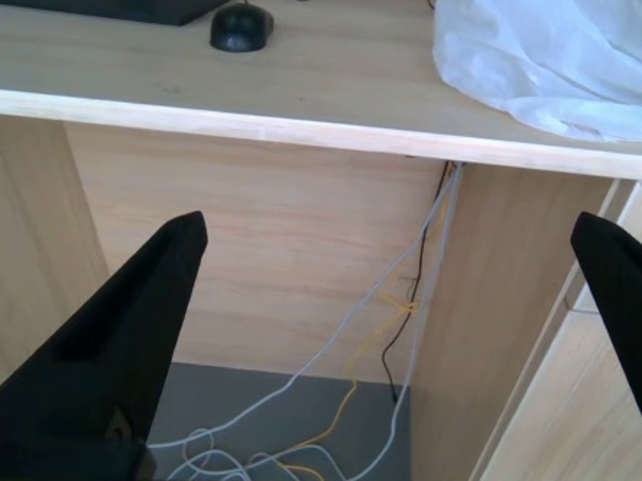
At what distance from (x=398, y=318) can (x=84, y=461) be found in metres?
0.98

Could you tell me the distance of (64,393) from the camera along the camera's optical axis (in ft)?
0.24

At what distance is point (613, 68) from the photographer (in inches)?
11.29

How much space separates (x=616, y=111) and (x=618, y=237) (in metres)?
0.24

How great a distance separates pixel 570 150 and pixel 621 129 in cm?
3.7

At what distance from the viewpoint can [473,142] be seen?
0.31m

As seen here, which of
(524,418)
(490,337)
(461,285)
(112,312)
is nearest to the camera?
(112,312)

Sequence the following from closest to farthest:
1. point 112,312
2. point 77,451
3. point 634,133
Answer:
point 77,451
point 112,312
point 634,133

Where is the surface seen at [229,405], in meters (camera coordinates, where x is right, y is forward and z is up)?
(-0.217, 1.134, -0.393)

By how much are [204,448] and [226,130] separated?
939 mm

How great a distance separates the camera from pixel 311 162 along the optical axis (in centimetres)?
84.0

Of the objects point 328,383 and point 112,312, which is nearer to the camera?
point 112,312

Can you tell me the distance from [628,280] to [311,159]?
29.92 inches

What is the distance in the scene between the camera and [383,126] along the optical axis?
315 mm

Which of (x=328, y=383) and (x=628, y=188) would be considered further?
(x=328, y=383)

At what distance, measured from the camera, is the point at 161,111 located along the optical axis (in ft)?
1.06

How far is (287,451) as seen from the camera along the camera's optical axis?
105.4 centimetres

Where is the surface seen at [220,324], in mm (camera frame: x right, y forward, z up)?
(-237, 1138, -200)

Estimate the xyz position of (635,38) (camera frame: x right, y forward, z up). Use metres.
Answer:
(0.189, 0.269, 0.122)

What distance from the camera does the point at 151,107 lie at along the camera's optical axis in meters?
0.32

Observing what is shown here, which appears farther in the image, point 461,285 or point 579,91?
point 461,285

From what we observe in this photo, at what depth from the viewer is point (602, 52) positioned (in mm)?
286

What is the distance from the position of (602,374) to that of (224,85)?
42.7cm
